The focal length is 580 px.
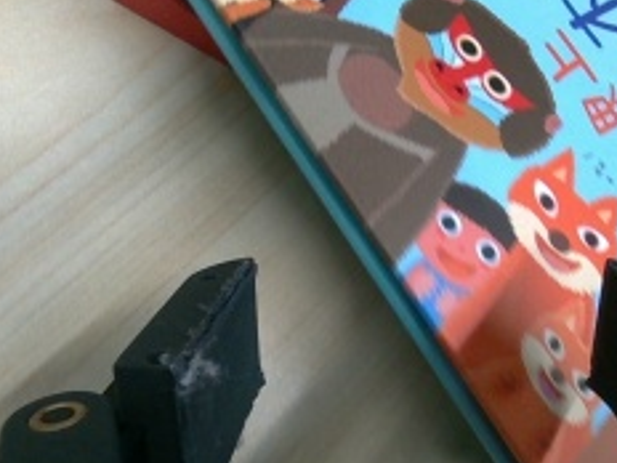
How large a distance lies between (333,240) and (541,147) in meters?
0.05

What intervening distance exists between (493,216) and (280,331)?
5.4 cm

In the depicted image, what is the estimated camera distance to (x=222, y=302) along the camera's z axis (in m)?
0.08

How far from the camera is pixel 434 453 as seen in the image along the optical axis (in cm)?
12.9

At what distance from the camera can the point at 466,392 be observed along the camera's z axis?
0.296ft

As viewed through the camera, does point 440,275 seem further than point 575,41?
No

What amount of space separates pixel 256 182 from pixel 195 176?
0.01 m

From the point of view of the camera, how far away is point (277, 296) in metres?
0.13

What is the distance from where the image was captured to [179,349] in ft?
0.22

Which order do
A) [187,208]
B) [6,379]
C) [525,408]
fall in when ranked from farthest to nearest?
[187,208], [6,379], [525,408]

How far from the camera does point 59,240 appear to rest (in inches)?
4.84

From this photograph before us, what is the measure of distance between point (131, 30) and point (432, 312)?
0.339 ft

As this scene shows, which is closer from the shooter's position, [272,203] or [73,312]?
[73,312]

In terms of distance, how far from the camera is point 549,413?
3.57 inches

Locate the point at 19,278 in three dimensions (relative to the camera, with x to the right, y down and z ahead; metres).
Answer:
(-0.055, 0.009, 0.118)

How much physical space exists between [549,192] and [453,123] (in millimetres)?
26

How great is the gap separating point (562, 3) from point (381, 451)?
126 mm

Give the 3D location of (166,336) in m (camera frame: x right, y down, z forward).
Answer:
(-0.017, 0.013, 0.071)

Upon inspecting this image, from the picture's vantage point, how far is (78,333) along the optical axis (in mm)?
117

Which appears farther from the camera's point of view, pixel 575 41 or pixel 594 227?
pixel 575 41

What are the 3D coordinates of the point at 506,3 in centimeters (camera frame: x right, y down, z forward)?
(4.9, -5.6, 14.0)

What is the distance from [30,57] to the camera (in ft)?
0.45

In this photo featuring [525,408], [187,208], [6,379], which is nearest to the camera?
[525,408]
